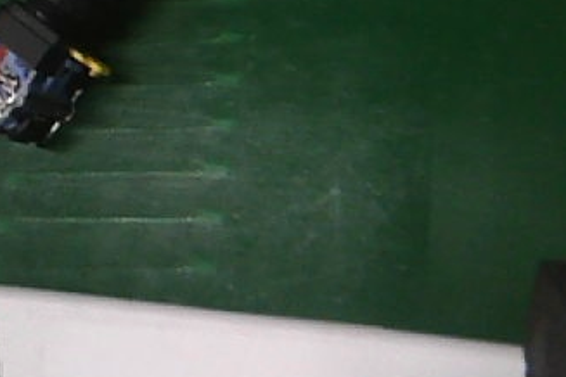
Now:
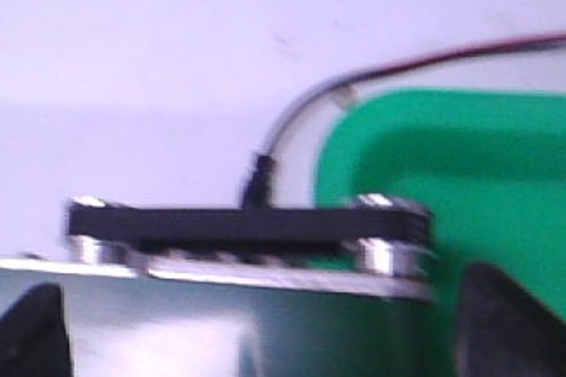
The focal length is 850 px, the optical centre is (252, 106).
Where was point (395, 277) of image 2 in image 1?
out of view
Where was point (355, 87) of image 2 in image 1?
out of view
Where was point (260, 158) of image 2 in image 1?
out of view
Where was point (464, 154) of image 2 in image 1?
out of view
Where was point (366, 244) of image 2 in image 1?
out of view
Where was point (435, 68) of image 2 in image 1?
out of view
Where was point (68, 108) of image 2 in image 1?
out of view
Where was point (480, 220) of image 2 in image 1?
out of view
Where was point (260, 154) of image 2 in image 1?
out of view
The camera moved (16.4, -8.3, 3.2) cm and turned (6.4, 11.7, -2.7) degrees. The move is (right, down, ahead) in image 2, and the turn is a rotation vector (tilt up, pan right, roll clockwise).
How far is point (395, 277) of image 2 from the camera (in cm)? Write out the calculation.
In image 1: out of view, so can't triangulate
Depth by eye: about 24.0 cm
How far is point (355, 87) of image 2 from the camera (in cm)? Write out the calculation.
In image 1: out of view, so can't triangulate
Depth by eye: about 32.9 cm
